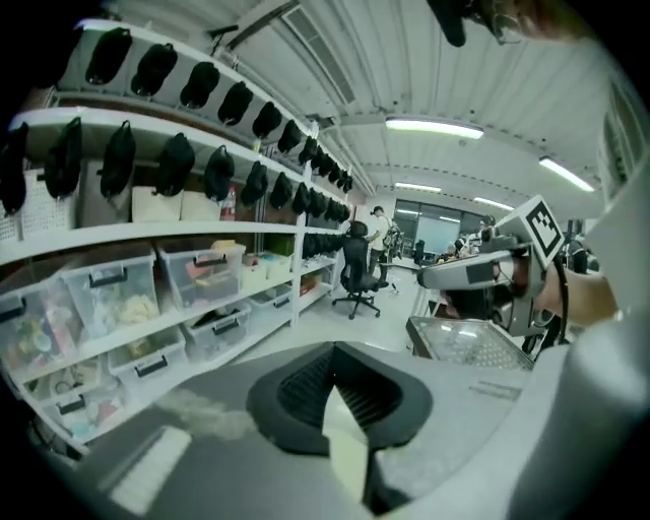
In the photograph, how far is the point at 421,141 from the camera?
192.5cm

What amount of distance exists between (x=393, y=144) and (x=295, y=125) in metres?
2.357

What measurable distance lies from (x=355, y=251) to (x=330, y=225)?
0.665 m

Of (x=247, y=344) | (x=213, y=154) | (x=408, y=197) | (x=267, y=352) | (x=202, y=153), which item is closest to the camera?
(x=213, y=154)

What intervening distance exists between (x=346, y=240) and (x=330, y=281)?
0.817 m

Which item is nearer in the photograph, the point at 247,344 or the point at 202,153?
the point at 202,153

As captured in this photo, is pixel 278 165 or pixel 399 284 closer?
pixel 278 165

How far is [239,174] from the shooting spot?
1.007 metres

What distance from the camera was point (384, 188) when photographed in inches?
177.66

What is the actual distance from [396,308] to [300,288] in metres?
1.464

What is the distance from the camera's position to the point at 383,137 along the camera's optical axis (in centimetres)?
212.9

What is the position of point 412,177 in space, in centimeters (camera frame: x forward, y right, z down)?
(309.4, 204.5, -205.2)

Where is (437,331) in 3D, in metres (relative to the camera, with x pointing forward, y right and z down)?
(0.613, 0.534, 0.332)

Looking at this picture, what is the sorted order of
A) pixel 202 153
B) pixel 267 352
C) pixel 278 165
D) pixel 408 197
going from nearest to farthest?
pixel 202 153, pixel 278 165, pixel 267 352, pixel 408 197

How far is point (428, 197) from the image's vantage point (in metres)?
4.054

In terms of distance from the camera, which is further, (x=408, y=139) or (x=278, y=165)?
(x=408, y=139)

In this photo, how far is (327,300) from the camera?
2.223 metres

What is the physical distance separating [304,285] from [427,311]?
147.5cm

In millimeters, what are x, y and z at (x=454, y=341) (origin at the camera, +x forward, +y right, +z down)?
(534, 581, 359)

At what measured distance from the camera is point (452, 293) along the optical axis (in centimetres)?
16.0

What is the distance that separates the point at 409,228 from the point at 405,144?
2849 mm

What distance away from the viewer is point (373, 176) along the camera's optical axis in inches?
149.13

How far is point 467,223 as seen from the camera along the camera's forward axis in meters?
3.772
